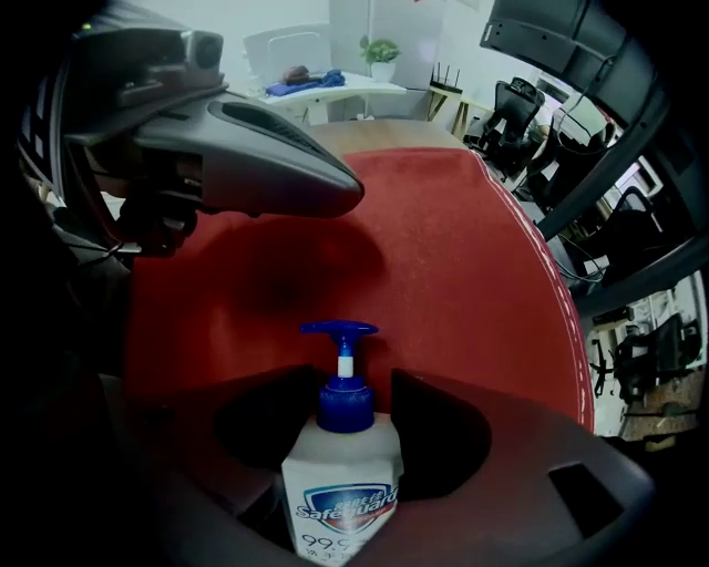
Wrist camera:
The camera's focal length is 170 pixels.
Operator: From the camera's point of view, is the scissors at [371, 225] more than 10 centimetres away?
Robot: scissors not found
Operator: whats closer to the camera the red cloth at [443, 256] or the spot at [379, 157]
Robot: the red cloth at [443, 256]
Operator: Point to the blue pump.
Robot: [341, 329]
